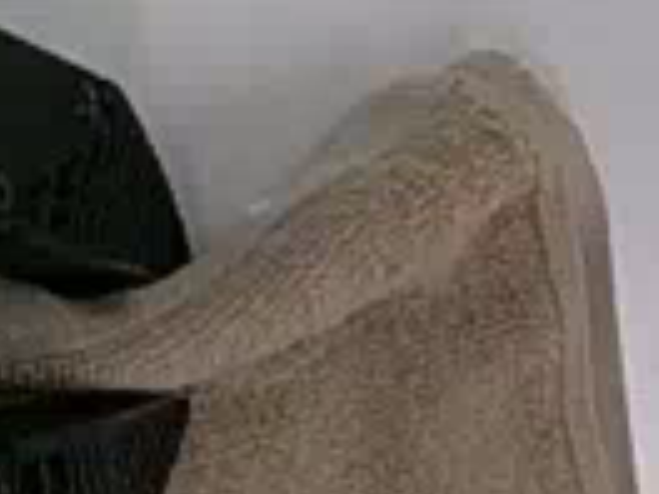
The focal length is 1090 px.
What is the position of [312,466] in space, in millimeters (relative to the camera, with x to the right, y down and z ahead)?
(-3, 46, 231)

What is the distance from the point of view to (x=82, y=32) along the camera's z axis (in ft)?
0.669

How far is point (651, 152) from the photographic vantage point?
0.267 metres

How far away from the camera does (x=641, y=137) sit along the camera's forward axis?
26.6 centimetres

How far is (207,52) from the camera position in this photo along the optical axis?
214 mm

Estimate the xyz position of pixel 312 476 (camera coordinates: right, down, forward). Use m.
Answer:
(-0.003, 0.049, 0.231)

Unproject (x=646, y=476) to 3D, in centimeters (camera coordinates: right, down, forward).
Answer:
(8.6, 6.2, 28.0)

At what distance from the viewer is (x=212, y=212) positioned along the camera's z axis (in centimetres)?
21.9

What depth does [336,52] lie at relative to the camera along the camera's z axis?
0.226m

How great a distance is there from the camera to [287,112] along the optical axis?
0.223m

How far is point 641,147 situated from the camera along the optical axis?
10.47 inches

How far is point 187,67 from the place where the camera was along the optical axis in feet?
0.699
